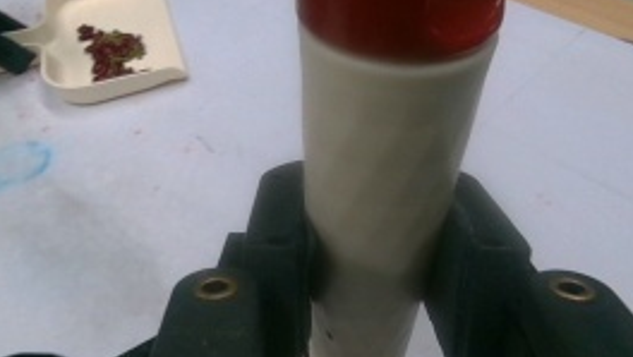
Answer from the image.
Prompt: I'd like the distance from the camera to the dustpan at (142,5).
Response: around 18.9 in

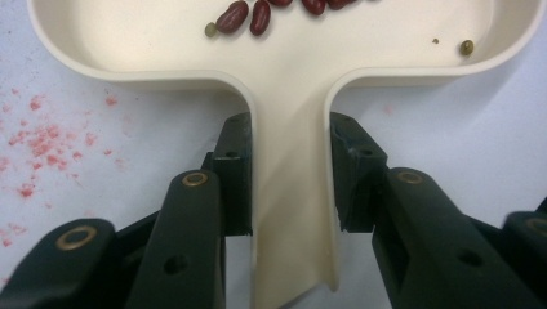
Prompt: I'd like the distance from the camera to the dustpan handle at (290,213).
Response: around 3.8 in

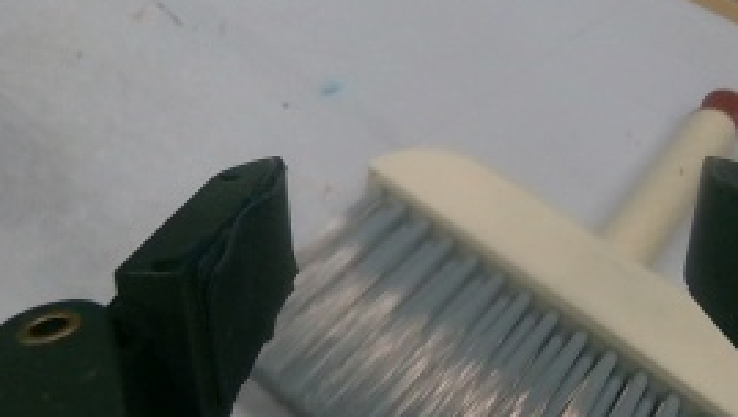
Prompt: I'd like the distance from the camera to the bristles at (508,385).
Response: around 6.1 in

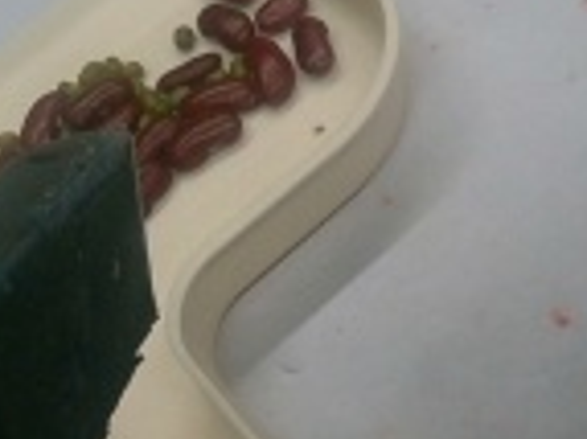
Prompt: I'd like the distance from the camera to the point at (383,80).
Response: around 6.4 in

